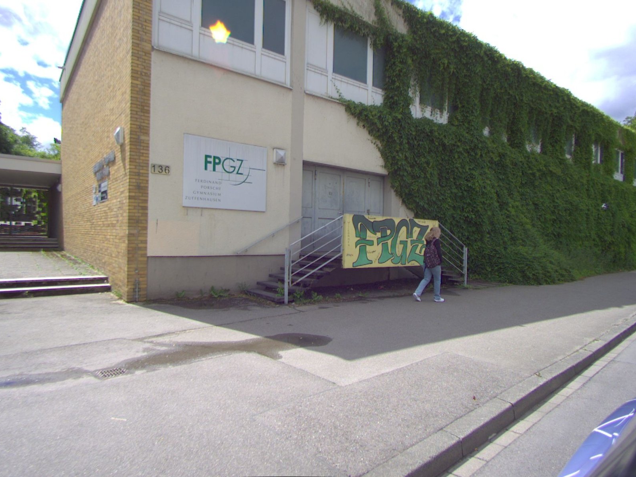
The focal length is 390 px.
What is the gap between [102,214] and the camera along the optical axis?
9.42 m

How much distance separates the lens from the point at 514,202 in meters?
15.6

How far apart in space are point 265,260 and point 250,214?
1114 mm

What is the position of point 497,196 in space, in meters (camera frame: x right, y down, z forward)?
(6.53, -1.49, 14.93)

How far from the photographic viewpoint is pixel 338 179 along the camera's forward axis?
11065mm

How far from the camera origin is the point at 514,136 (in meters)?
16.7

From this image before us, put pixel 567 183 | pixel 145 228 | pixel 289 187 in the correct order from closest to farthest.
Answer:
pixel 145 228 < pixel 289 187 < pixel 567 183

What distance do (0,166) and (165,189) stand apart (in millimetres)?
13867

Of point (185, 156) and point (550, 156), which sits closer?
point (185, 156)

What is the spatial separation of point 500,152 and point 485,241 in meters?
3.52

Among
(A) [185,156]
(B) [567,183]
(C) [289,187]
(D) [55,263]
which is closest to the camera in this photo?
(A) [185,156]

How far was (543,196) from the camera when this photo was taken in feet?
56.1

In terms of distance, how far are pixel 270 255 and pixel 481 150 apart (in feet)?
30.9

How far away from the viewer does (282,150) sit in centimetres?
939

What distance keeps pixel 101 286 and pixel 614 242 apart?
82.0 feet

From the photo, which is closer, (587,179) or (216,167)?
(216,167)

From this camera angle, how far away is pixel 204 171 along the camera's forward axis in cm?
818

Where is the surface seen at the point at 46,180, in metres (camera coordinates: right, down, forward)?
(-14.14, -2.92, 19.54)

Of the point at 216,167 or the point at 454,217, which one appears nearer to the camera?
the point at 216,167

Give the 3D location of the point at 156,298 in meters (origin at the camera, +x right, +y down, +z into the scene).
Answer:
(-3.20, 1.14, 7.63)

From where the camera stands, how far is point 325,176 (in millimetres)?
10774

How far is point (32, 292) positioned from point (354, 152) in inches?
326

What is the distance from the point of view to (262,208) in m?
9.14
